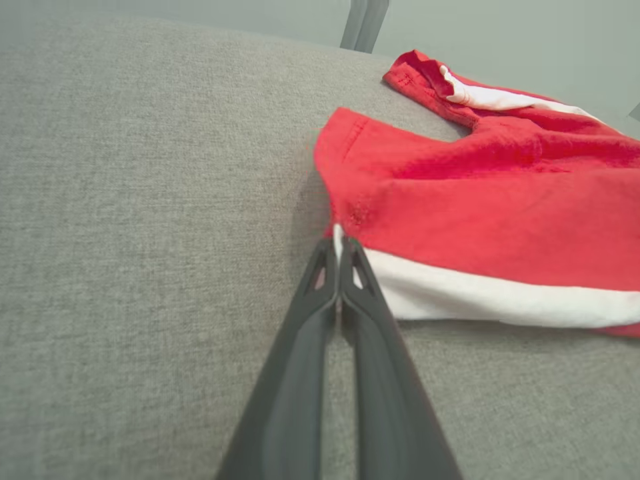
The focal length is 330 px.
Of the surface at (399, 40) and the surface at (211, 179), the one sitting further away is the surface at (399, 40).
Of the surface at (633, 155) and the surface at (78, 233), the one sitting further away is the surface at (633, 155).
Of the surface at (83, 213) and the surface at (349, 264), the one sitting further away is the surface at (83, 213).
The real-world distance between the surface at (349, 264) and the surface at (78, 233) is approximately 105 millimetres.
Relative to the camera, the surface at (46, 309) sits at a depth of 106 millimetres.
